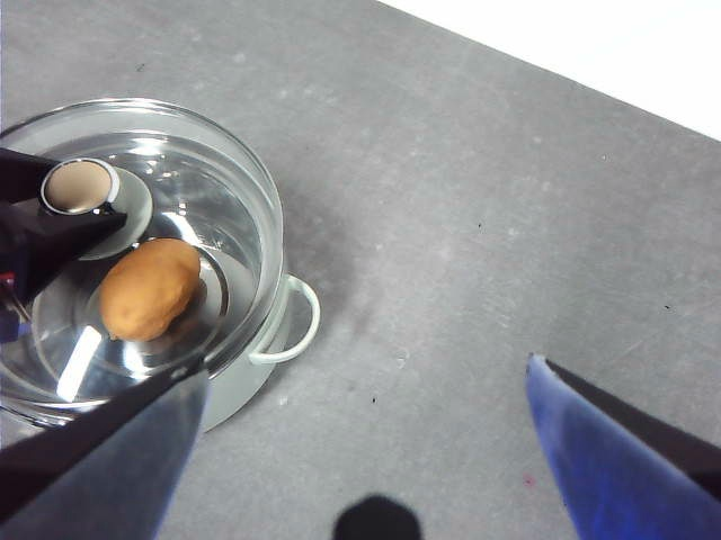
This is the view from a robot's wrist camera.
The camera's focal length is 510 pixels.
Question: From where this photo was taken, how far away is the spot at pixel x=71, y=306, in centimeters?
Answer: 44.7 cm

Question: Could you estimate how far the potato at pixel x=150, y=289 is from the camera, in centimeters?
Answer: 40.1 cm

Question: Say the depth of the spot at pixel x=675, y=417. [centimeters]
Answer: 51.1 cm

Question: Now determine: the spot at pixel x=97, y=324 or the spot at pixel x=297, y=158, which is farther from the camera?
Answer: the spot at pixel x=297, y=158

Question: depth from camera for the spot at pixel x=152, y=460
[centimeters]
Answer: 10.0 cm

